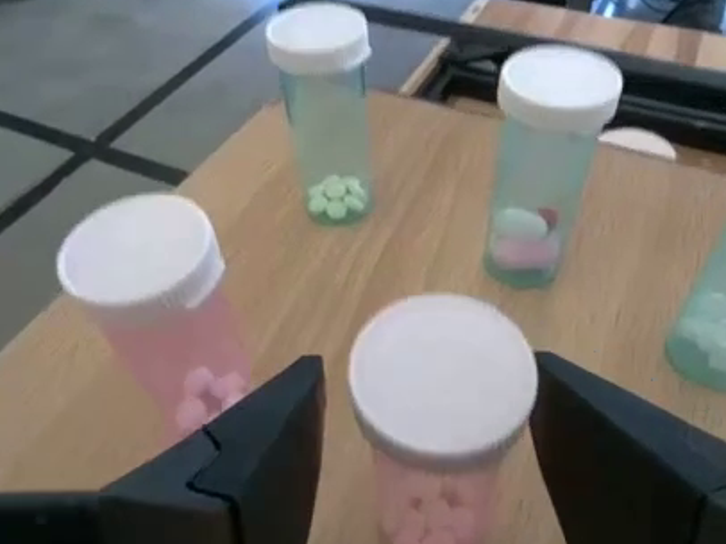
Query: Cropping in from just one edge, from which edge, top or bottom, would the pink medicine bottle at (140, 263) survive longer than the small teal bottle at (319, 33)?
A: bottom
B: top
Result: B
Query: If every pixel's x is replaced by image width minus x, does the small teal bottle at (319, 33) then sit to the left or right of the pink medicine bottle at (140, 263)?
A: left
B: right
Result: A
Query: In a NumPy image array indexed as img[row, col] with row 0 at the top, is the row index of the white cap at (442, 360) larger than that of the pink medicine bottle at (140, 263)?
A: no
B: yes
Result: B
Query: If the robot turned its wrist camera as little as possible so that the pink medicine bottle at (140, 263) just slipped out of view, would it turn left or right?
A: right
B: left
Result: A
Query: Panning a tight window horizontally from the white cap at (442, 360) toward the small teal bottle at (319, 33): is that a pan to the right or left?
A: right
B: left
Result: B
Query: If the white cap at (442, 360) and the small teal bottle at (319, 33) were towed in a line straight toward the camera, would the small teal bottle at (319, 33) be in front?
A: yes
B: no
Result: B
